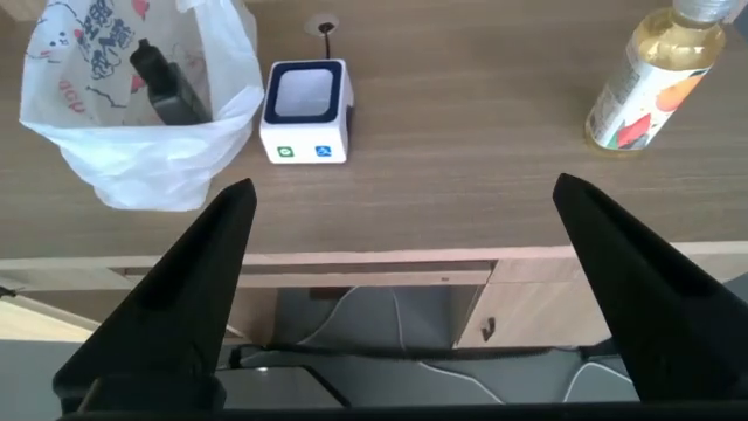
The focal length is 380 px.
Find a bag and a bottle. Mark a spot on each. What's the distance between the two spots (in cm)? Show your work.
Bag: pixel (149, 163), depth ≈ 34.2 cm
Bottle: pixel (676, 45), depth ≈ 31.7 cm
Offset in the image plane ≈ 46.5 cm
Depth offset = 34.2 − 31.7 = 2.5 cm
Total distance = √(offset in the image plane² + depth offset²) = √(46.5² + 2.5²) = 46.6 cm
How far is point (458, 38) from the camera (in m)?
0.560
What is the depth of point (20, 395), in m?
1.032
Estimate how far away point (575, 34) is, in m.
0.544
